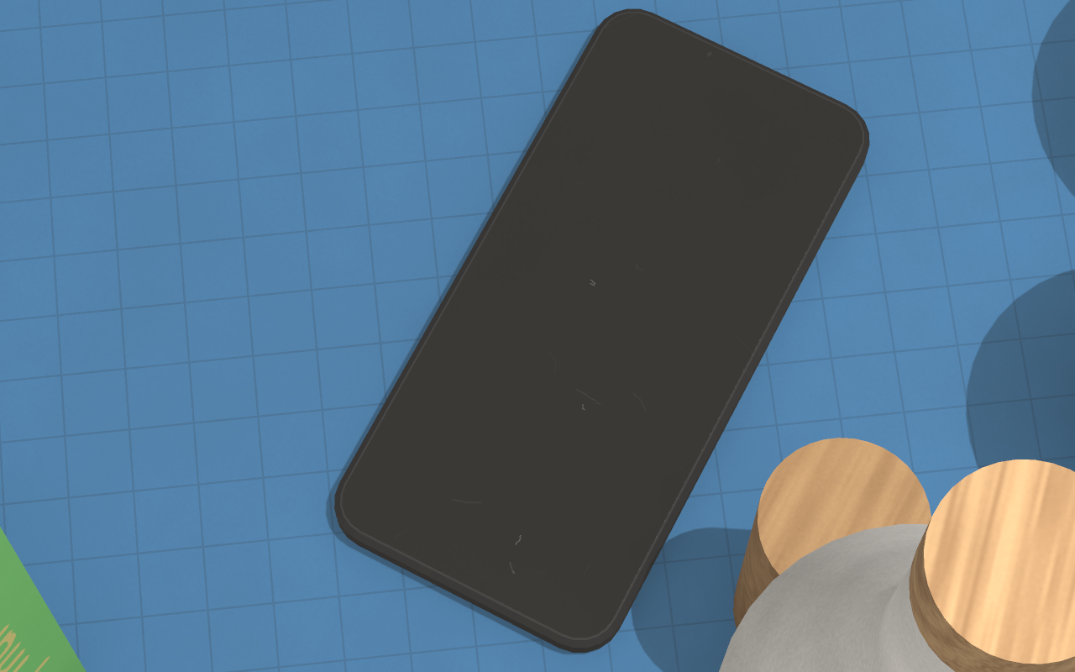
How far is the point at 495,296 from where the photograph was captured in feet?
2.469

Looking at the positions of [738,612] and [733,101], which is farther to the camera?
[733,101]

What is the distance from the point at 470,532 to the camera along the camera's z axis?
73.2cm

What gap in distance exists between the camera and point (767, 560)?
660 millimetres

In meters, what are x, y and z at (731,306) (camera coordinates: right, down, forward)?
(0.048, -0.007, 0.752)

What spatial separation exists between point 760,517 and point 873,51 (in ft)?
0.564

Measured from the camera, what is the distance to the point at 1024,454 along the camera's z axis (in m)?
0.748

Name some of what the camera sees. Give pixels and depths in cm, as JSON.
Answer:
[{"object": "phone", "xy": [602, 330], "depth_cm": 75.0}]

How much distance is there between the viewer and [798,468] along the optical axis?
665 mm

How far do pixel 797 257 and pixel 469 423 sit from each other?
9.3 cm

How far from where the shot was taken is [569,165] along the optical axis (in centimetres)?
76.4

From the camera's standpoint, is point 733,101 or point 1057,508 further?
point 733,101

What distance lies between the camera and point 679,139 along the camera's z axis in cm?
76.7

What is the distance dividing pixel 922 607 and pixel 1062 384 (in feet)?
1.081

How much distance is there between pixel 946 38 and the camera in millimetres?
786

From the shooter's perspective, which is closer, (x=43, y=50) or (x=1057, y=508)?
(x=1057, y=508)

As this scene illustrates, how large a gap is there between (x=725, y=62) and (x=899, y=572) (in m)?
0.293

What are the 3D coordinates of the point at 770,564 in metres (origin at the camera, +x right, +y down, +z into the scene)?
(0.051, 0.050, 0.659)
